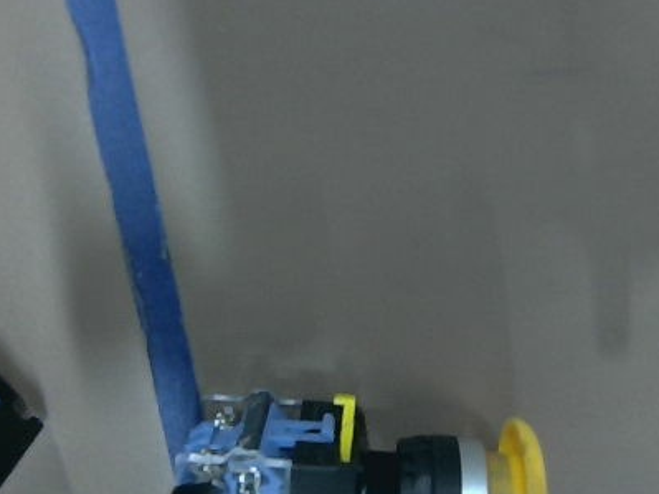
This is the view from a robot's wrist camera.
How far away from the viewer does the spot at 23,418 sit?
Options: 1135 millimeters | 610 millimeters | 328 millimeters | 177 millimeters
177 millimeters
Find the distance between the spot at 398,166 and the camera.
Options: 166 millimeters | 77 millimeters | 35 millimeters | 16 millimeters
166 millimeters
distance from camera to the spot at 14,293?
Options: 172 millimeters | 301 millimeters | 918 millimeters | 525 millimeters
172 millimeters
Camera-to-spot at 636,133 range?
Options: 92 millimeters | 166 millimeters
166 millimeters
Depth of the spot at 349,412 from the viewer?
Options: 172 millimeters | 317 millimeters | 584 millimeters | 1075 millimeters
172 millimeters
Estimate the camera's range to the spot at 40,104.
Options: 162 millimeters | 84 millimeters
162 millimeters
